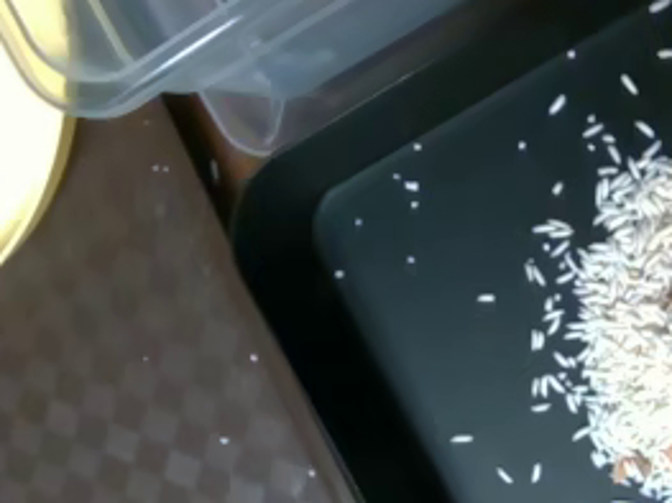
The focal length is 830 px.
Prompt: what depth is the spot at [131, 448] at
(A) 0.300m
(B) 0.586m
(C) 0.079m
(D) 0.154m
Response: A

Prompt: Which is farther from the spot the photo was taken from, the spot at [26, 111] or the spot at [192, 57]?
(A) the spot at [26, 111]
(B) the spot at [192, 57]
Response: A

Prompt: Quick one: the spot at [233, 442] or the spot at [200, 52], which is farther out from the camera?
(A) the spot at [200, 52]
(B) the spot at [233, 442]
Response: B

